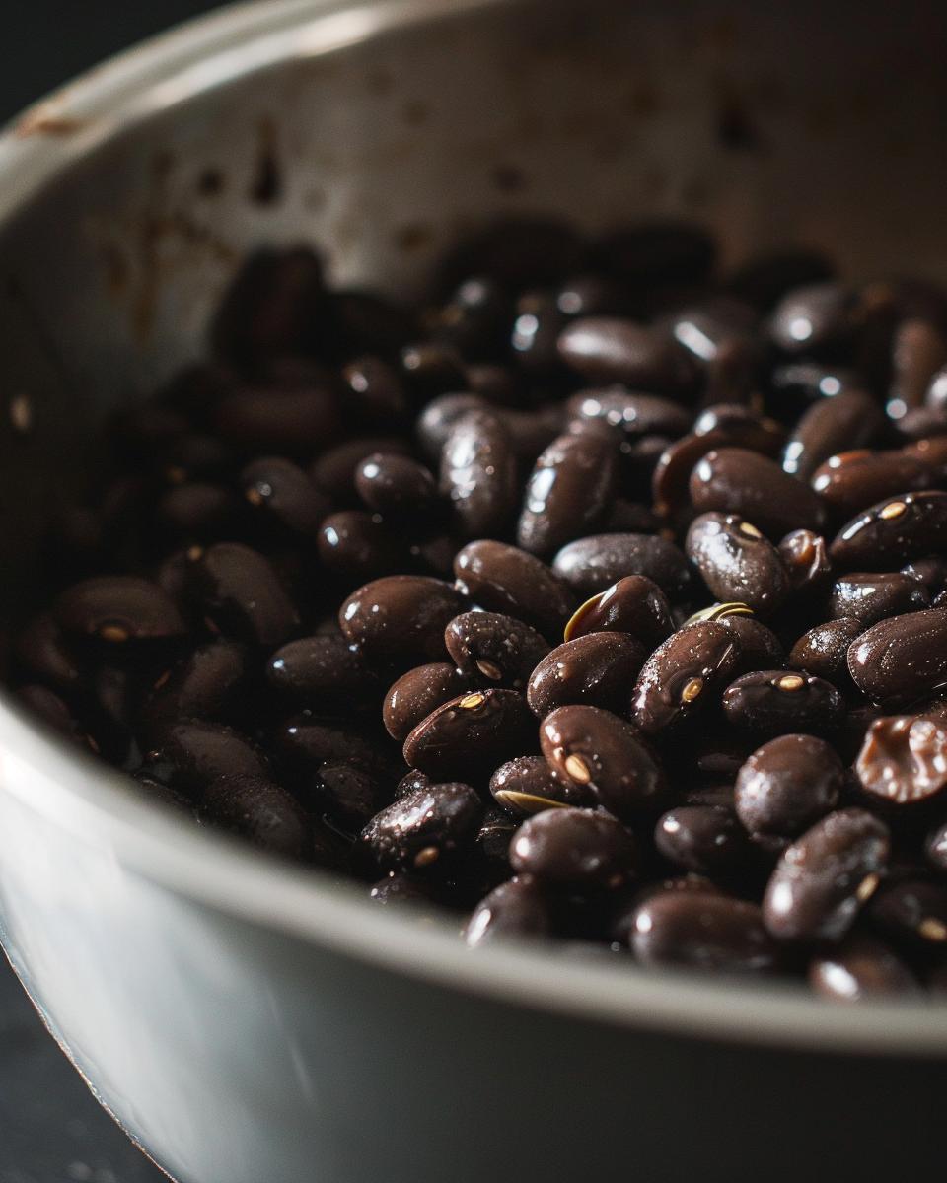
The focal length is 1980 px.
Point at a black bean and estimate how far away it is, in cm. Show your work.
Location: (702, 934)
Endpoints: (632, 923), (775, 945)
Size in pixels = sqrt((775 - 632)**2 + (945 - 923)**2) = 145 px
True size ~ 1.4 cm
Distance from the camera = focal length * true size / size in pixels = 1980 * 1.4 / 145 = 19.1 cm
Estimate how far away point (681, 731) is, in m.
0.214
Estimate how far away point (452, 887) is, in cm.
20.9
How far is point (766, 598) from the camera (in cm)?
22.7
